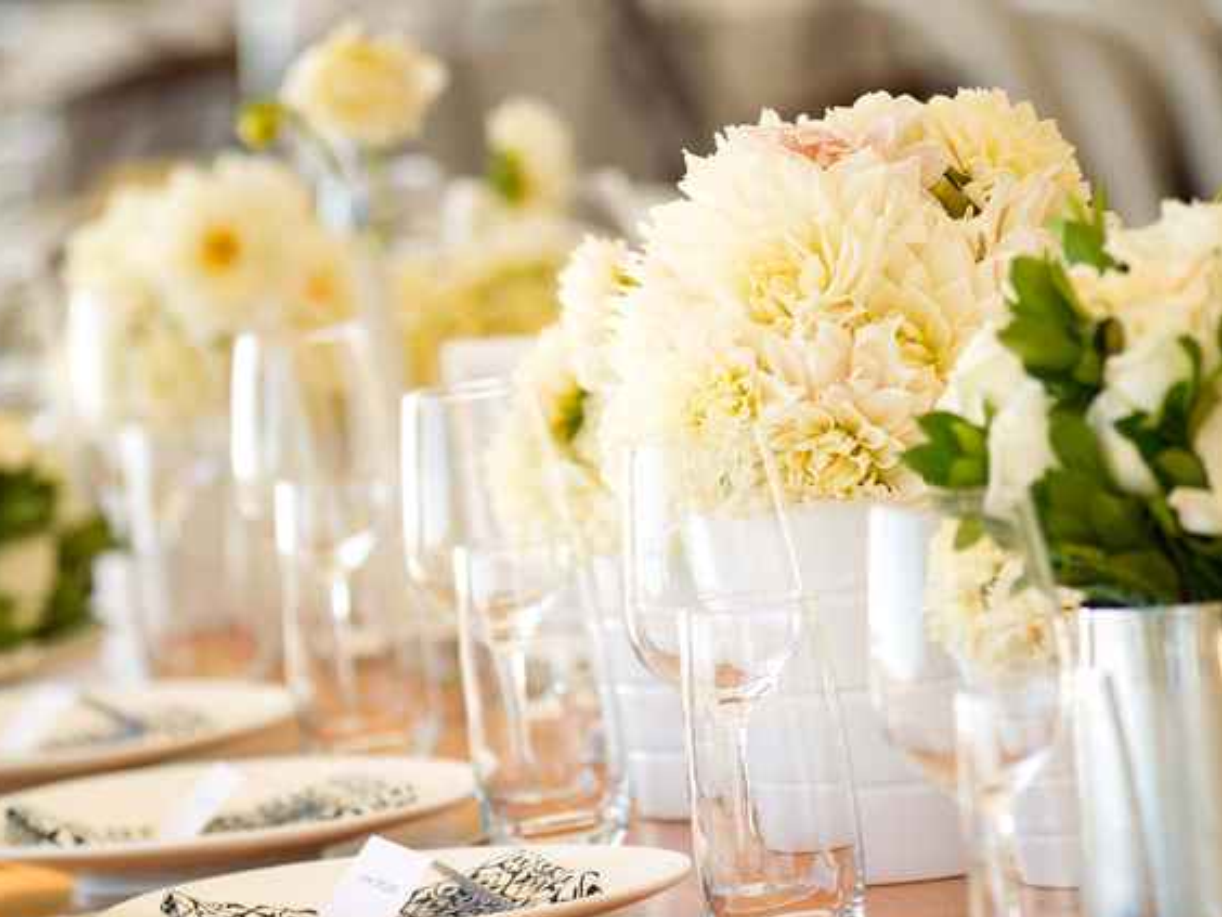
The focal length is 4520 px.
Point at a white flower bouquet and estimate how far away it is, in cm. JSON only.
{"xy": [828, 287], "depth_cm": 211.9}
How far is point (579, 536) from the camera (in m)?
2.397
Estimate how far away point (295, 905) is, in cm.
213.7
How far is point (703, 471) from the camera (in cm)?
208.9
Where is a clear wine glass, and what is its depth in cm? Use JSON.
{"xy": [954, 638], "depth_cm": 183.0}
